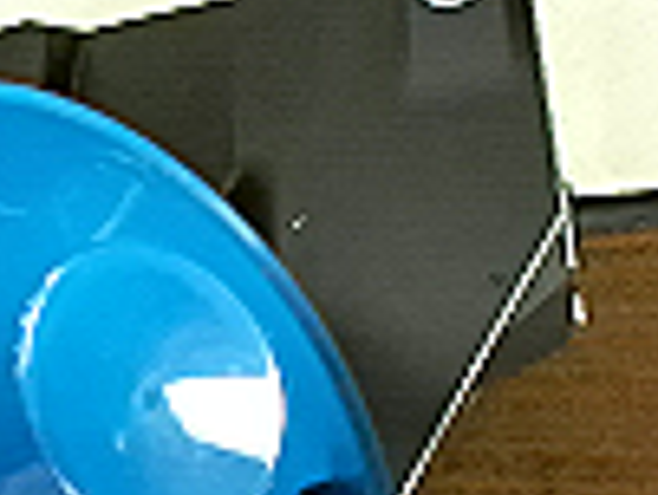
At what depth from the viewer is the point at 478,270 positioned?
0.395 m

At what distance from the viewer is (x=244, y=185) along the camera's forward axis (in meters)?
0.441

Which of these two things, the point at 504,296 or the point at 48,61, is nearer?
the point at 504,296

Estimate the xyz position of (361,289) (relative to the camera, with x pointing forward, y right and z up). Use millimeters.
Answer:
(406, 21, -29)

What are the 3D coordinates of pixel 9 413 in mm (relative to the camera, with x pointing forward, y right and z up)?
(182, -105, -55)

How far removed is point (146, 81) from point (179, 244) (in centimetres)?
42.8

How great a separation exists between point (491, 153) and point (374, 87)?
9.8 centimetres

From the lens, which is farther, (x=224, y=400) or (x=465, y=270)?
(x=465, y=270)

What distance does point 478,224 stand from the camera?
1.329 ft

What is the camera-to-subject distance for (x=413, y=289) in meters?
0.400

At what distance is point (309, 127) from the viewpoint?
17.57 inches

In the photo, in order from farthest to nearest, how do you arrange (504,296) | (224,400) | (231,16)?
(231,16)
(504,296)
(224,400)

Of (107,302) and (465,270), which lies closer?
(107,302)

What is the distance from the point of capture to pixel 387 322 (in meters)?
0.396

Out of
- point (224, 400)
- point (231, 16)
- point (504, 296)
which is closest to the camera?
point (224, 400)

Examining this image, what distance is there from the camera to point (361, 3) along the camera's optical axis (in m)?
0.463

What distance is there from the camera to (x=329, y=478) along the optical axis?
121mm

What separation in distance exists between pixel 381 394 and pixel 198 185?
304mm

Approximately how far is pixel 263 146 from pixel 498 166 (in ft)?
0.548

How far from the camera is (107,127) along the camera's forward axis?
0.358 ft

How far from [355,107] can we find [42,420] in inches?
12.85

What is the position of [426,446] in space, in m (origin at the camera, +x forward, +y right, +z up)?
(0.367, 0.058, -0.121)

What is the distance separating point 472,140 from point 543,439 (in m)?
0.385
